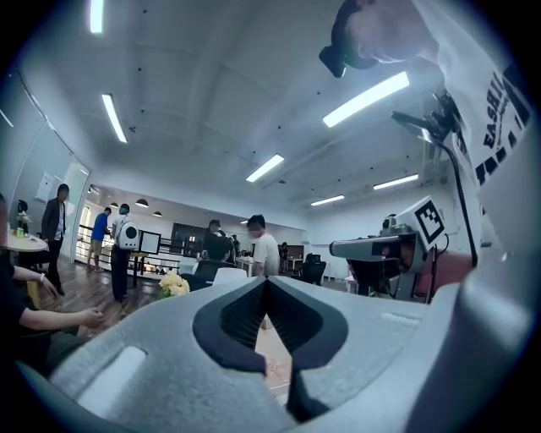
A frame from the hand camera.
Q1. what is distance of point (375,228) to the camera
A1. About 362.9 cm

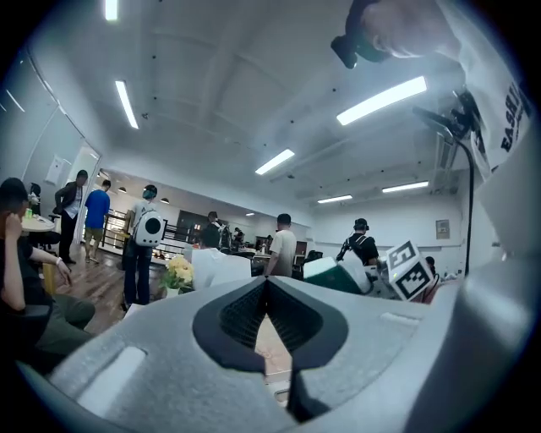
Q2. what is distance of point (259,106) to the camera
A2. About 210.1 cm

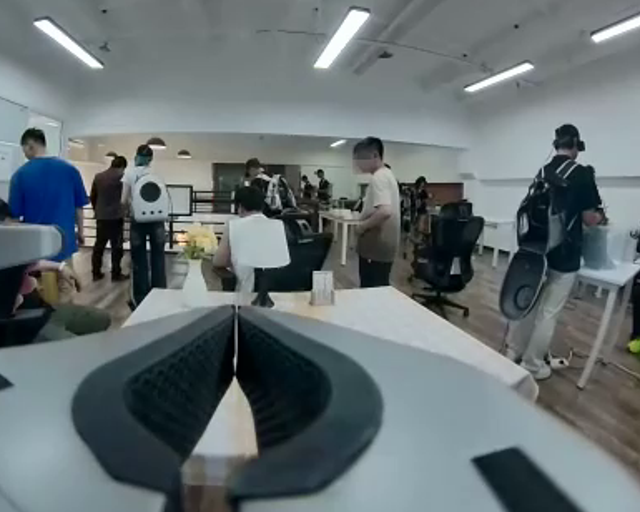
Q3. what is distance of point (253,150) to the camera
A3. About 495.4 cm

